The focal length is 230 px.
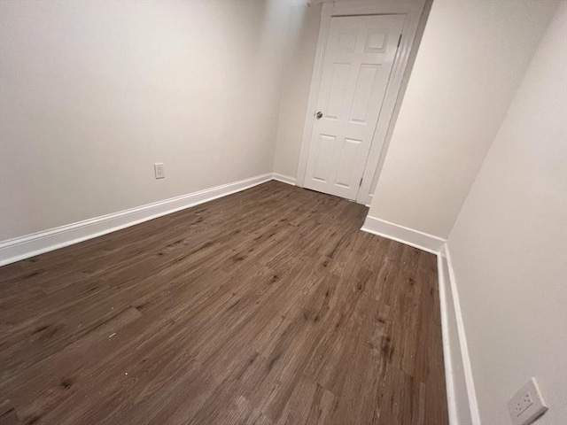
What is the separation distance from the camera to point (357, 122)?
272 cm

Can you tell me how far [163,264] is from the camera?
1.42 metres

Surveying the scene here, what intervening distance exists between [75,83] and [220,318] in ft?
4.99

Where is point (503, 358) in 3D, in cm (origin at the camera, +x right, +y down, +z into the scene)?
(71, 47, 73)

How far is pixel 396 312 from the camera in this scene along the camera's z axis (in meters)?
1.30

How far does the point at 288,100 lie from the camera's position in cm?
305

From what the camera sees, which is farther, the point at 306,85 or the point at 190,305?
the point at 306,85

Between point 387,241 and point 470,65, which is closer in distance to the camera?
point 470,65

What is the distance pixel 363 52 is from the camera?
2492 millimetres

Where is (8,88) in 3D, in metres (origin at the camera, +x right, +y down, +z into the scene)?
(-1.31, -0.59, 1.07)

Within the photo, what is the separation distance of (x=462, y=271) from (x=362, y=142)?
1837 mm

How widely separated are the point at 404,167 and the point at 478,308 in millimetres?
1299

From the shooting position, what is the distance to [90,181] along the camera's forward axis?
148 cm

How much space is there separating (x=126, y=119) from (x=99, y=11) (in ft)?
1.86

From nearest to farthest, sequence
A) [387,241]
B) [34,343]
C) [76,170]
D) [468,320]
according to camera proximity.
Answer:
[34,343] → [468,320] → [76,170] → [387,241]

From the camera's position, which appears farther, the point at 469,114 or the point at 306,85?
the point at 306,85

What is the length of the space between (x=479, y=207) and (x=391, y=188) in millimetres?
723

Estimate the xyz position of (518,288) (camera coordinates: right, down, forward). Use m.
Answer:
(0.81, 0.26, 0.77)

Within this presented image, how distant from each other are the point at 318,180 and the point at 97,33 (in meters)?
2.50

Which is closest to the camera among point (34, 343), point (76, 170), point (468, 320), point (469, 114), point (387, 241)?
point (34, 343)

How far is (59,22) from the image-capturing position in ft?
3.76

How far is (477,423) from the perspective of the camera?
0.73 meters

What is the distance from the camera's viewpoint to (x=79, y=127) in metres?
1.34
